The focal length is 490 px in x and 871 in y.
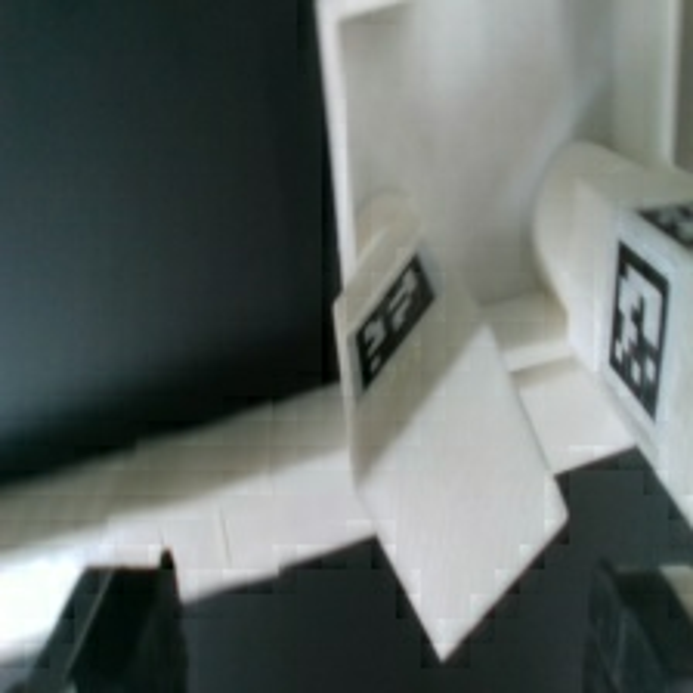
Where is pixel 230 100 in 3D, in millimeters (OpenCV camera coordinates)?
(-40, -45, 161)

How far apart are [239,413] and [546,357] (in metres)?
0.109

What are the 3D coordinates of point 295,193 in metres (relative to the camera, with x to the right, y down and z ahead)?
(-0.019, -0.029, 0.169)

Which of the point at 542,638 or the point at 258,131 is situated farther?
the point at 542,638

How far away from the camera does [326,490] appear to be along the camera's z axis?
0.161m

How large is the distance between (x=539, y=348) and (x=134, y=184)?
5.43 inches

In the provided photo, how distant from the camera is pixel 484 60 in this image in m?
0.165

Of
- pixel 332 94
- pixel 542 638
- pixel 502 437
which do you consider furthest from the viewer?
pixel 542 638

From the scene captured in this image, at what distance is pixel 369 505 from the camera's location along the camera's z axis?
9.3cm

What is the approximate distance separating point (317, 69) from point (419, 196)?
43 mm

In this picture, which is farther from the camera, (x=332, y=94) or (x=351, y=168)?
(x=351, y=168)

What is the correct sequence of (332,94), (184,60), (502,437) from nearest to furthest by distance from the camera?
1. (502,437)
2. (332,94)
3. (184,60)

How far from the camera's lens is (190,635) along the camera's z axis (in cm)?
20.3

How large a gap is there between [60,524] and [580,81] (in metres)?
0.196

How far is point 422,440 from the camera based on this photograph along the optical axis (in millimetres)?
92

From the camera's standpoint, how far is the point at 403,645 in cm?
21.4

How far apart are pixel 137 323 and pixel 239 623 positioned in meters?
0.081

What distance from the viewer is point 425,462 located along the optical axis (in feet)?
0.303

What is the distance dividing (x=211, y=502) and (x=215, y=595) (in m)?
0.052

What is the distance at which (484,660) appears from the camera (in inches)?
8.61

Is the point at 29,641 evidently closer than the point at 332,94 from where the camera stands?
No

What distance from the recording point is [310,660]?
0.211 meters

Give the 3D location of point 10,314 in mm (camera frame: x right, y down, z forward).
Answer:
(-118, -5, 169)
